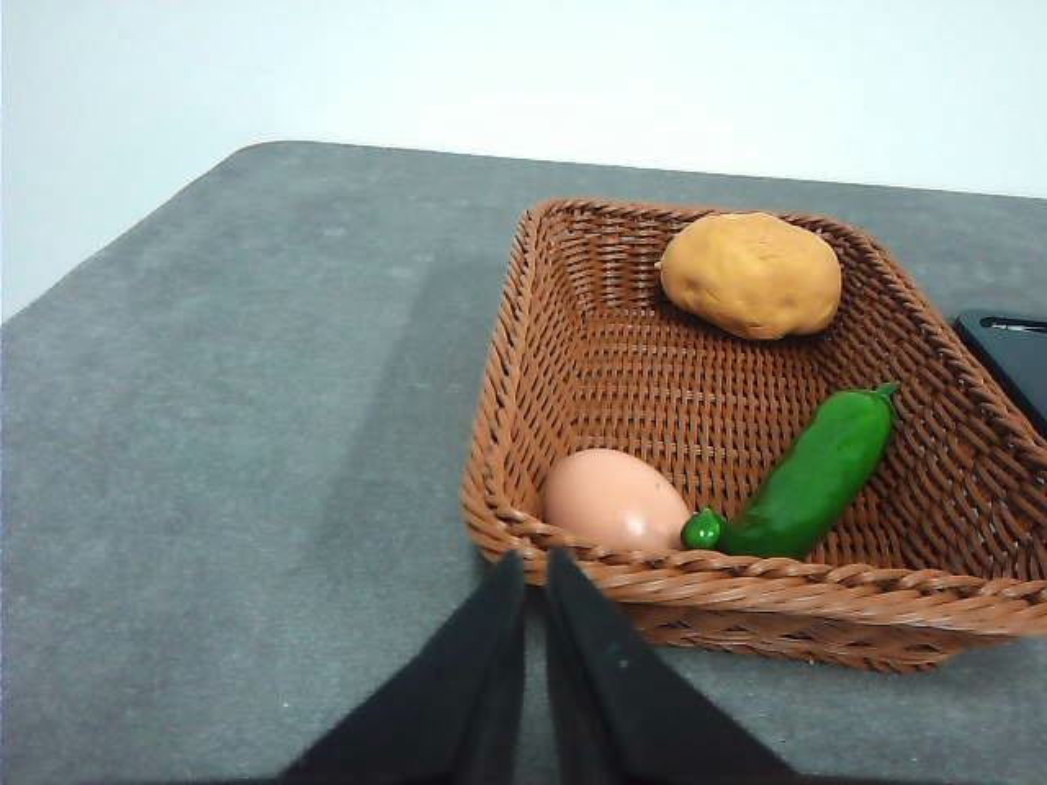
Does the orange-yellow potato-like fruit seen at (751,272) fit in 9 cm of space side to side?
yep

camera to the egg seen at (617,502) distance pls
The camera is 24.0 cm from the egg seen at (617,502).

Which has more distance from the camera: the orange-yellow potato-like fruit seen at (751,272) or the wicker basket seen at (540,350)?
I'd go with the orange-yellow potato-like fruit.

